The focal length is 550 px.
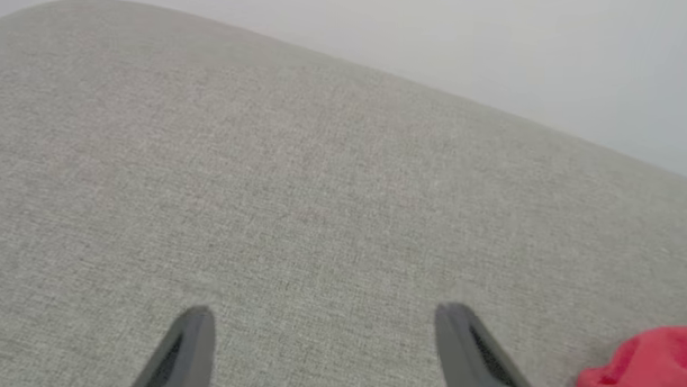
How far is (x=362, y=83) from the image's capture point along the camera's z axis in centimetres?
38.5

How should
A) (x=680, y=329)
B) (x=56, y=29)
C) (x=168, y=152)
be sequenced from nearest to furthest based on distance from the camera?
(x=680, y=329) < (x=168, y=152) < (x=56, y=29)

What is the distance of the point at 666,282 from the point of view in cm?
27.1

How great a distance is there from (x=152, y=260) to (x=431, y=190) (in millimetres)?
147

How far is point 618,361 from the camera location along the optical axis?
0.207 meters

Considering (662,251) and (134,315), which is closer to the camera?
(134,315)

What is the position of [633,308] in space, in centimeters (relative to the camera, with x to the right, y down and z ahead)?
(13.2, 5.3, 25.1)

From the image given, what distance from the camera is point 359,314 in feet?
0.700

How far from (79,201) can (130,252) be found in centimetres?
3.9

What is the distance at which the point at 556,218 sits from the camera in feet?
0.975

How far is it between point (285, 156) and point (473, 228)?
0.103 m

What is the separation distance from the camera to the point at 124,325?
18.8 cm

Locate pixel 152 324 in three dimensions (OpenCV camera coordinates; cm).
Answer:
(-6.8, 4.6, 19.1)

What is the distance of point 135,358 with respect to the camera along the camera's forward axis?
0.179 meters

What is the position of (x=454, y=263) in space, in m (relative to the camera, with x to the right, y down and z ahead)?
(0.050, 0.032, 0.249)

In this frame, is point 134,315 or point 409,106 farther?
point 409,106

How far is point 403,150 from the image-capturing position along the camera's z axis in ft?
1.053

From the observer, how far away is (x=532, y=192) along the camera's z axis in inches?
12.34

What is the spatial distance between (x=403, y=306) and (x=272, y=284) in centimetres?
5.3

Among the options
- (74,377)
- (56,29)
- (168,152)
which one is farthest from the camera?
(56,29)

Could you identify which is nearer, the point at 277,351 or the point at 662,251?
the point at 277,351

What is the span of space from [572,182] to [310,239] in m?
0.178

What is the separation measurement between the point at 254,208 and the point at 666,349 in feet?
0.579
